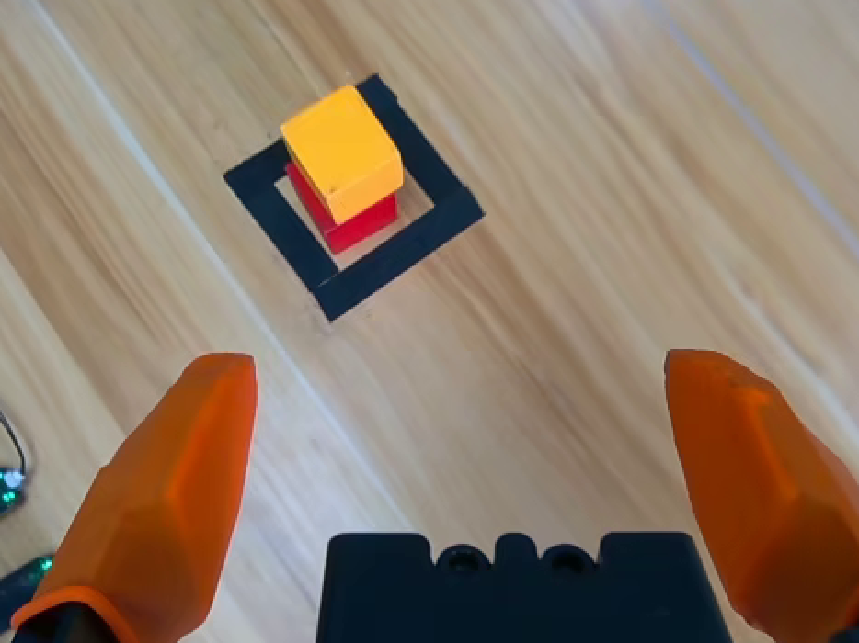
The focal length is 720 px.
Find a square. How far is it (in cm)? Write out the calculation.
Location: (346, 155)
Opposite edges: (314, 105), (376, 200)
Size in the image = √((376 − 314)² + (200 − 105)²) = 113 px
Real size ≈ 5.0 cm
Depth = focal length × real size / size in the image = 720 × 5.0 / 113 = 31.9 cm
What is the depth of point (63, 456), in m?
0.367
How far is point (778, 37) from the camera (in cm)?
41.3
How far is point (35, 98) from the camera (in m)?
0.396
